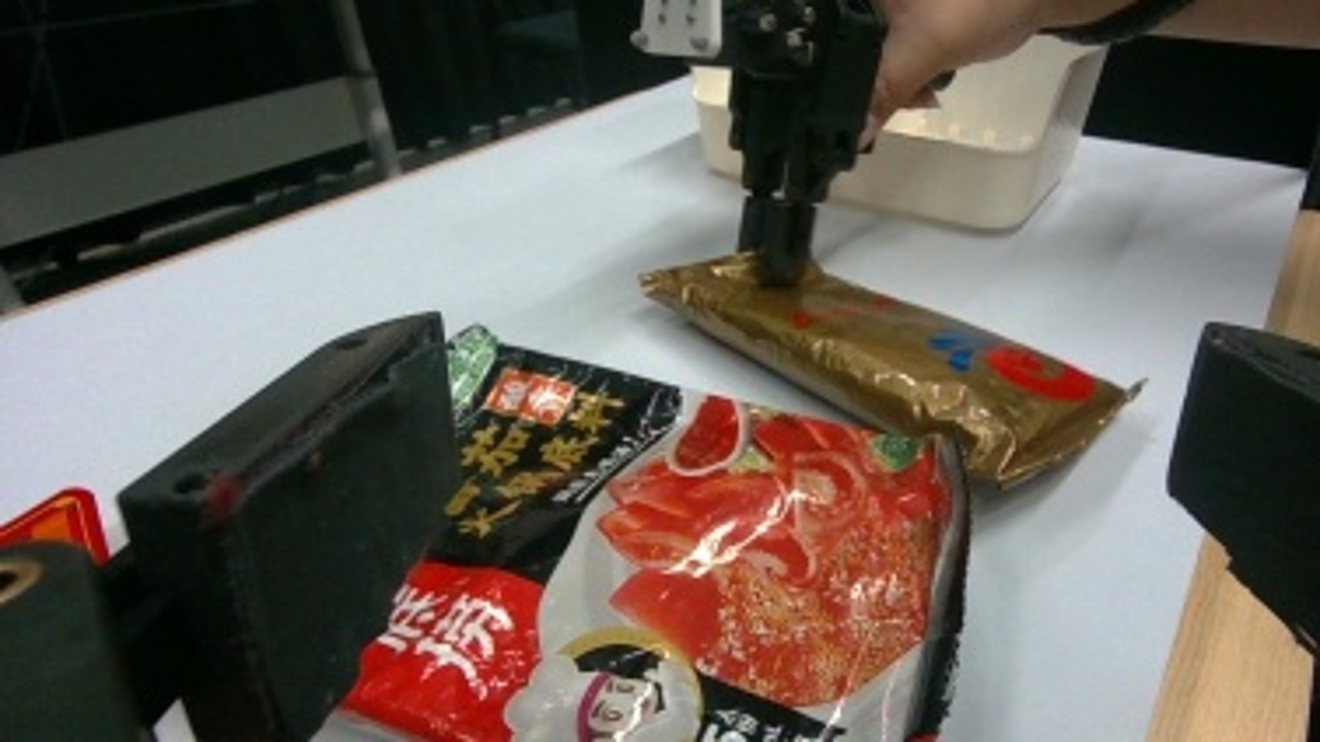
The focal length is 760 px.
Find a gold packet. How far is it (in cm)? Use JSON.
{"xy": [915, 369], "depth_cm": 27.7}
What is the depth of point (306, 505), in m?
0.062
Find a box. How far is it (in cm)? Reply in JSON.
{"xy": [968, 162], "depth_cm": 40.4}
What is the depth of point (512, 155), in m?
0.555
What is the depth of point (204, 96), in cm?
167.1
